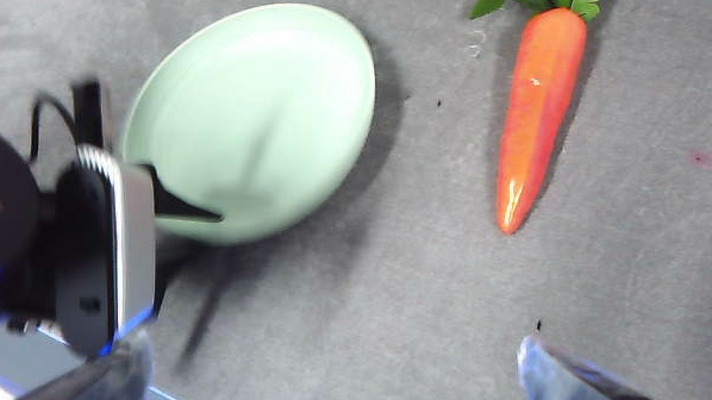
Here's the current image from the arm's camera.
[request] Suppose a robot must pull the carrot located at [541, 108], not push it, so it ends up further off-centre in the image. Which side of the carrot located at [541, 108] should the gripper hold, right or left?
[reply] Right
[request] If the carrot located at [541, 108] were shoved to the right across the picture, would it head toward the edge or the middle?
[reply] The edge
